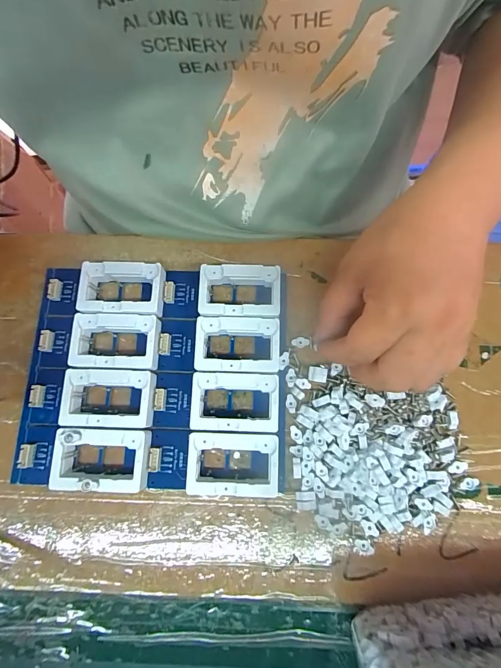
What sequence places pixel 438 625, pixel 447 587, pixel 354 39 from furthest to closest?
pixel 447 587
pixel 438 625
pixel 354 39

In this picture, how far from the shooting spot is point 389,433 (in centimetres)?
24.1

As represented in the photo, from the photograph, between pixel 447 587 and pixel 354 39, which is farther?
pixel 447 587

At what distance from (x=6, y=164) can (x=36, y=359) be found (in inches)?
22.53

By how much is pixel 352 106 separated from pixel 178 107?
0.353 ft

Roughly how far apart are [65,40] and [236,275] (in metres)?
0.161

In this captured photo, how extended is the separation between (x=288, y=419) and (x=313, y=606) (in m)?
0.122

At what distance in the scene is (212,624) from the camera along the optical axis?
231mm

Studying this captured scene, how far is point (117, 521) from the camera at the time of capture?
24.3 centimetres

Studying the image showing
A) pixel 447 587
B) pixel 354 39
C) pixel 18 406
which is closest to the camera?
pixel 354 39

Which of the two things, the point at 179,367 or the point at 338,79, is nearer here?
the point at 338,79

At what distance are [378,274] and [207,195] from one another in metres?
0.137

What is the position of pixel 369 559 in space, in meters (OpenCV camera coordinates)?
(0.079, 0.151, 0.234)

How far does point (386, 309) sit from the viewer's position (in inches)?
7.65

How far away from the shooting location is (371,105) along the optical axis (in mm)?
207

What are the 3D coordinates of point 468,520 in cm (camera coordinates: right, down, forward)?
(14.9, 12.7, 23.9)

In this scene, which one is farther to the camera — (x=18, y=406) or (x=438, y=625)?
(x=18, y=406)

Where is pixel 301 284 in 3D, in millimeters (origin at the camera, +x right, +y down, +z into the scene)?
(41, -40, 282)

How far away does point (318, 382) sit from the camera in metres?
0.262

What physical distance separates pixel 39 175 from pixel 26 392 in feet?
2.377

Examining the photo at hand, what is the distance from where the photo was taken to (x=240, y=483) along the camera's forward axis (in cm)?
23.2

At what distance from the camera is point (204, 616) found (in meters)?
0.232

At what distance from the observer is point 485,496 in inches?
9.53
